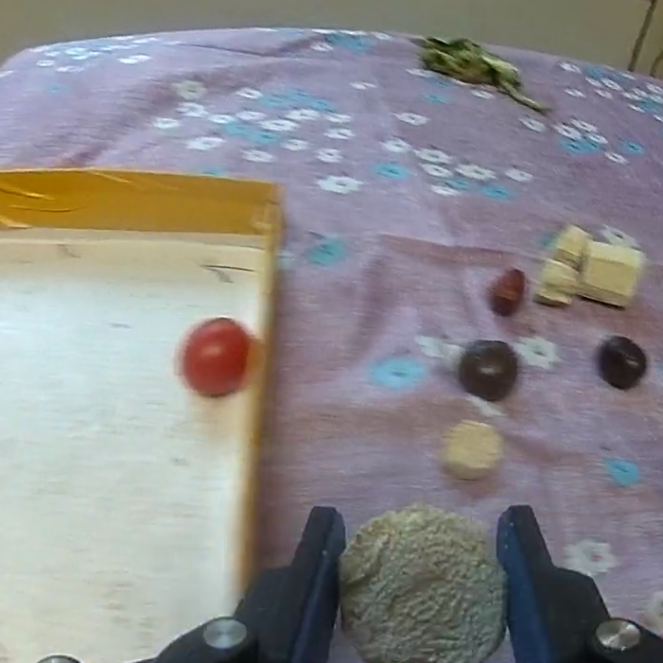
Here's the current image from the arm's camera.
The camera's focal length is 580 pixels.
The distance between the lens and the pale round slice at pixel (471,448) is 22 centimetres.
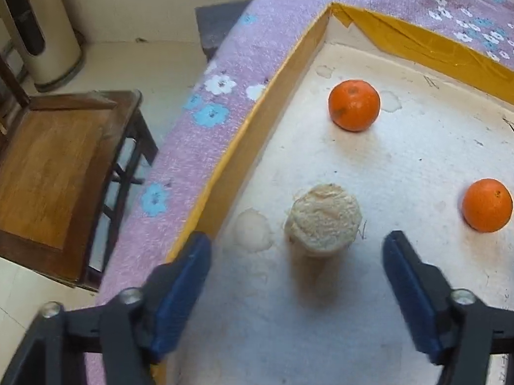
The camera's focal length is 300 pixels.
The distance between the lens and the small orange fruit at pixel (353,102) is 19 centimetres.
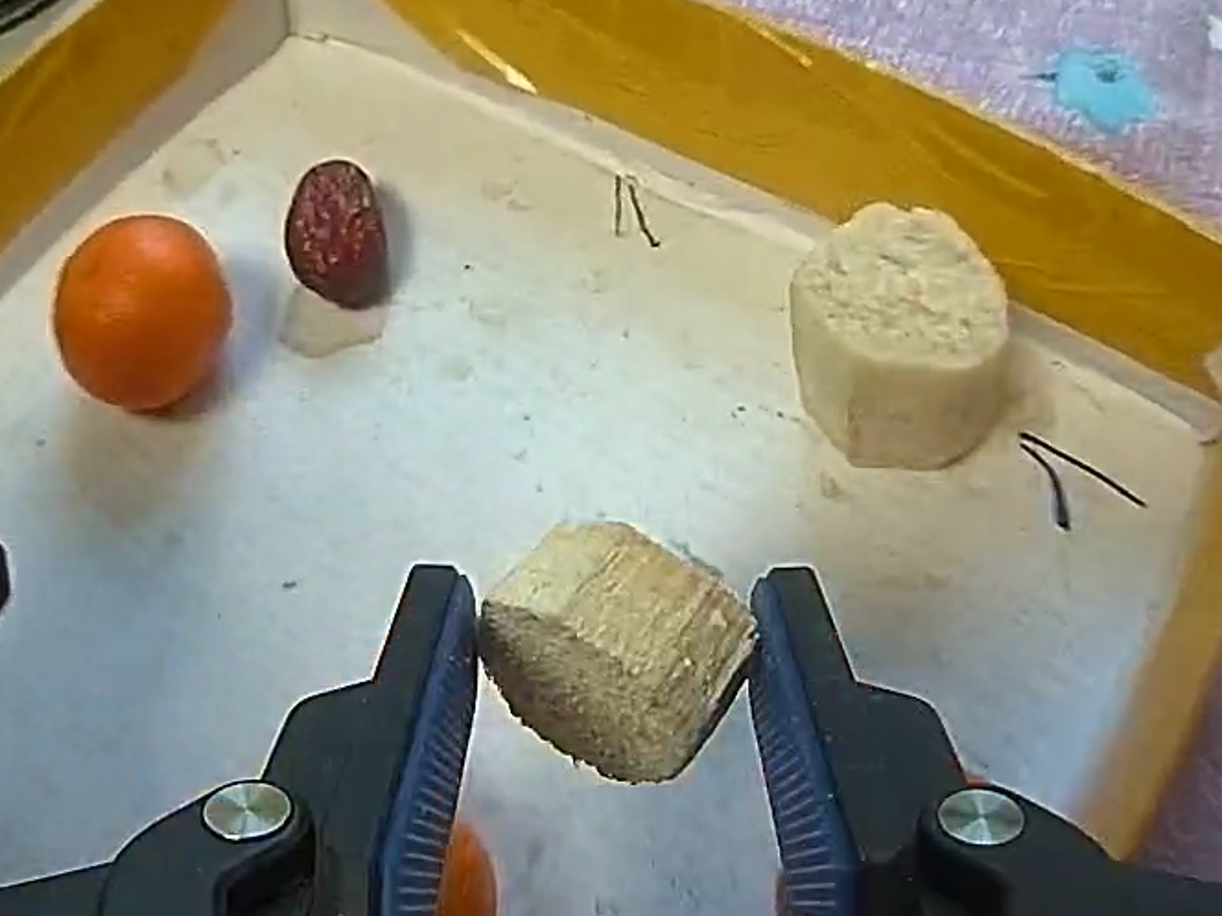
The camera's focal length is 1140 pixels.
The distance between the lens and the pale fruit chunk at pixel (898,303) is 16 centimetres.
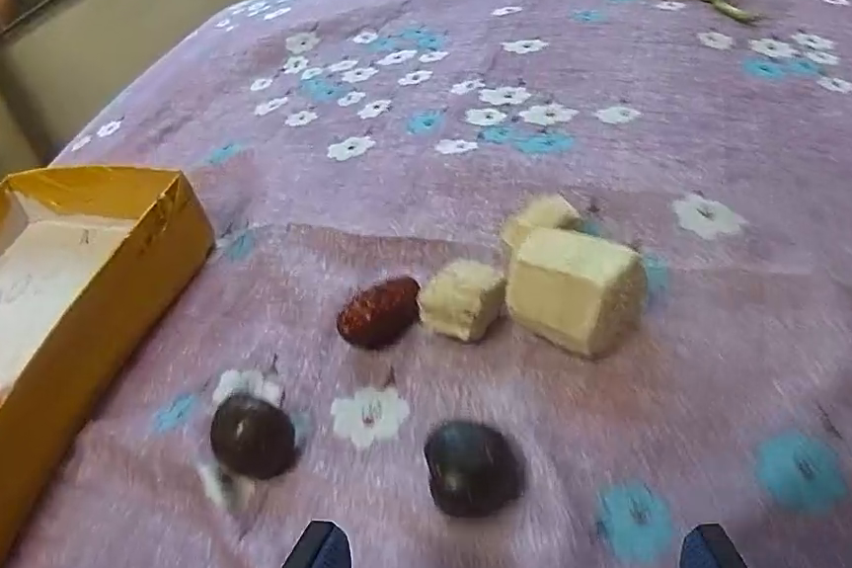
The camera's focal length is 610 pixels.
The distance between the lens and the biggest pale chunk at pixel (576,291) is 17 centimetres.
